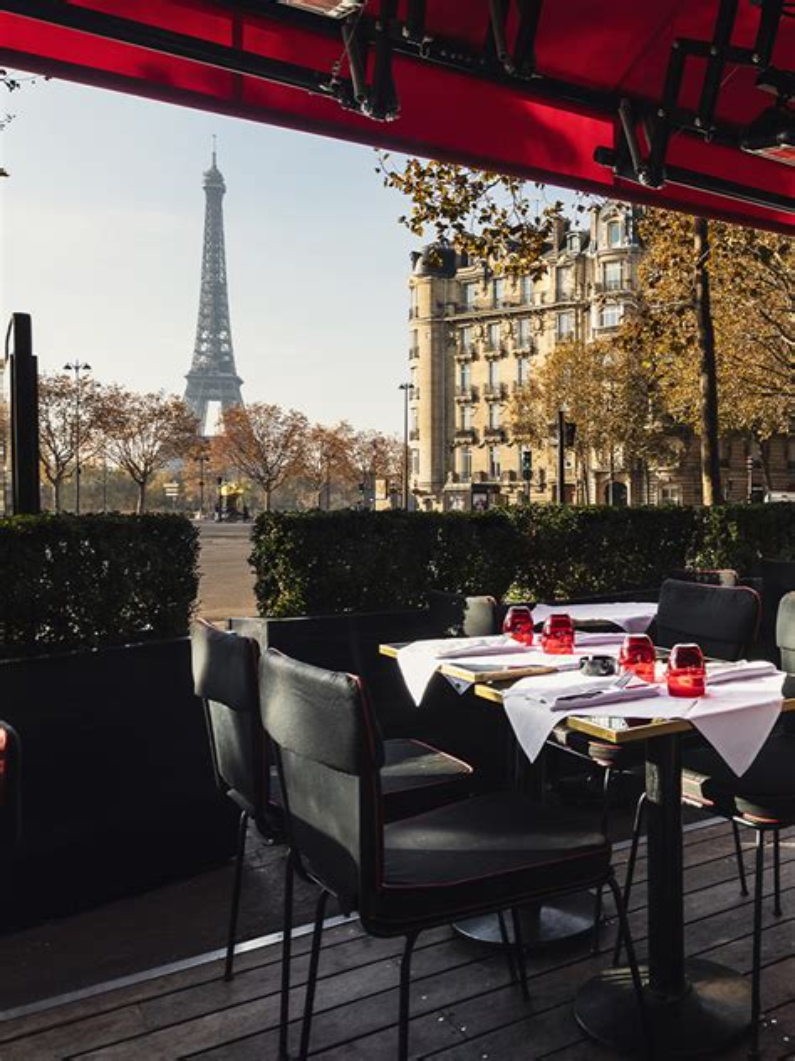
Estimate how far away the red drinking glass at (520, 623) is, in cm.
405.9
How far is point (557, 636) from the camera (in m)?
3.79
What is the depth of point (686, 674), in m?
3.03
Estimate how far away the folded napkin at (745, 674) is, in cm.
331.8
